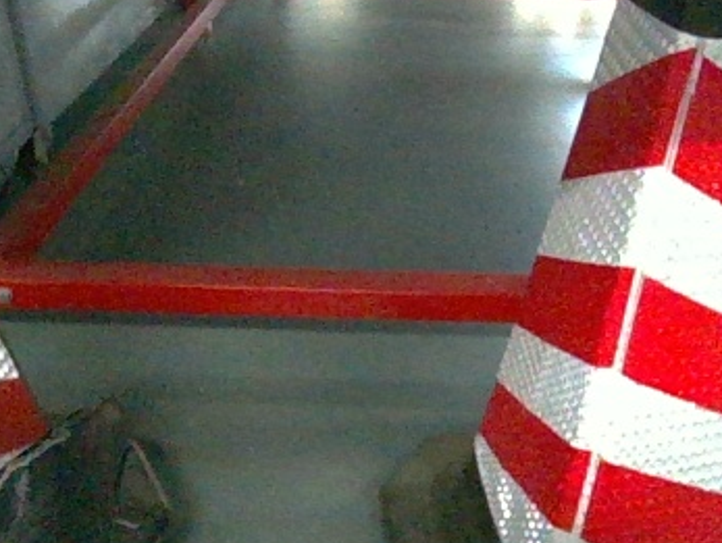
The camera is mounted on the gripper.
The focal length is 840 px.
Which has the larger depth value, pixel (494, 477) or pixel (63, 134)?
Pixel (63, 134).

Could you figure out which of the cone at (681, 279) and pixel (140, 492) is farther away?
Pixel (140, 492).

